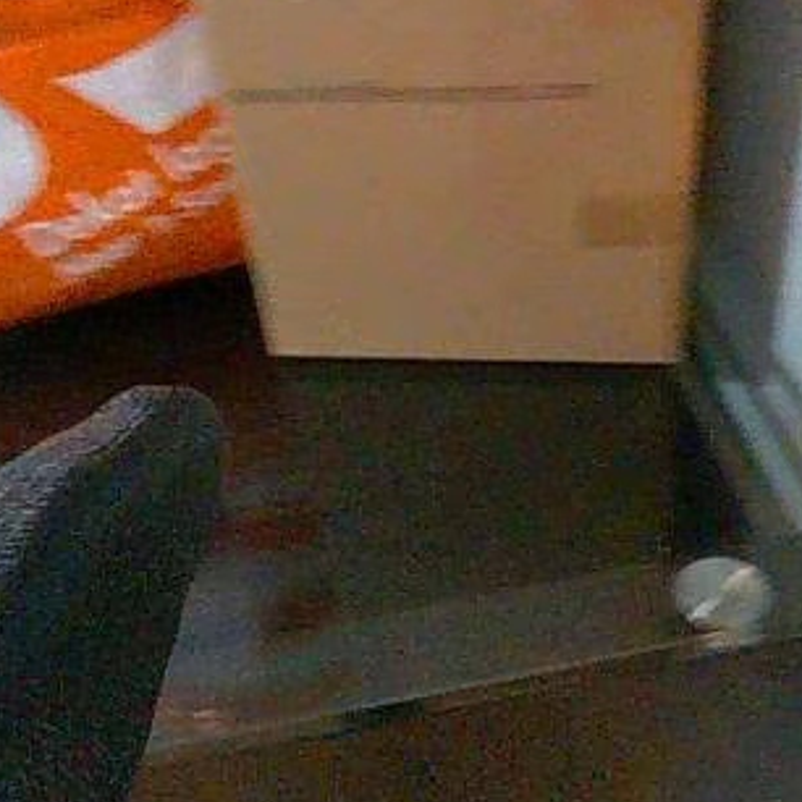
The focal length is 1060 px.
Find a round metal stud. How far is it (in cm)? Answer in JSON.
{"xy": [722, 593], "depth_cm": 35.4}
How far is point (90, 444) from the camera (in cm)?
8.0
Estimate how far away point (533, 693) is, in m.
0.34
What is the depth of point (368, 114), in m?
0.38
